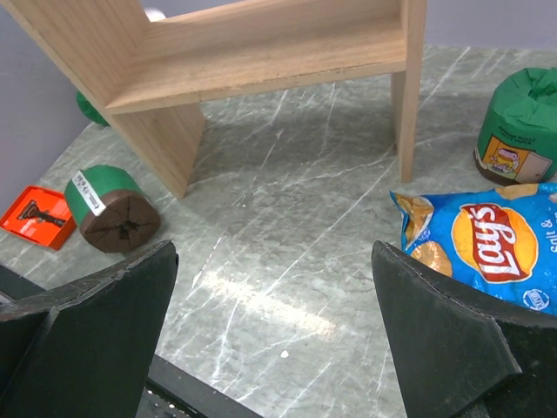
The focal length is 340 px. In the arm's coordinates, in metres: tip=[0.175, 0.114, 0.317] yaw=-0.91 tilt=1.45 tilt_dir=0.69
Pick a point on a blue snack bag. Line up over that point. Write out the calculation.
Blue snack bag: pixel (492, 239)
Spot straight below the gripper: (351, 362)
Offset right in the picture ≈ 0.185 m
Offset up in the picture ≈ 0.125 m
Picture right, in the arm's axes = (cos(yaw), sin(yaw)) = (cos(-0.91), sin(-0.91)) = (0.614, -0.790)
Picture up, in the arm's axes = (-sin(yaw), cos(yaw)) = (0.790, 0.614)
Move = offset right · picture right + offset up · picture up = 0.185 · (0.614, -0.790) + 0.125 · (0.790, 0.614) = (0.212, -0.069) m
New position = tip + move = (0.175, 0.114) + (0.212, -0.069) = (0.387, 0.045) m
Length of the move = √(0.212² + (-0.069)²) = 0.223 m
Lined up already (within 0.02 m)? 0.223 ≥ 0.02, so no
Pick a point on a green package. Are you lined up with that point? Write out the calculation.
Green package: pixel (515, 151)
Spot straight below the gripper: (351, 362)
Offset right in the picture ≈ 0.232 m
Offset up in the picture ≈ 0.221 m
Picture right, in the arm's axes = (cos(yaw), sin(yaw)) = (cos(-0.91), sin(-0.91)) = (0.614, -0.790)
Picture up, in the arm's axes = (-sin(yaw), cos(yaw)) = (0.790, 0.614)
Move = offset right · picture right + offset up · picture up = 0.232 · (0.614, -0.790) + 0.221 · (0.790, 0.614) = (0.317, -0.048) m
New position = tip + move = (0.175, 0.114) + (0.317, -0.048) = (0.492, 0.066) m
Length of the move = √(0.317² + (-0.048)²) = 0.321 m
Lined up (within 0.02 m)? 0.321 ≥ 0.02, so no
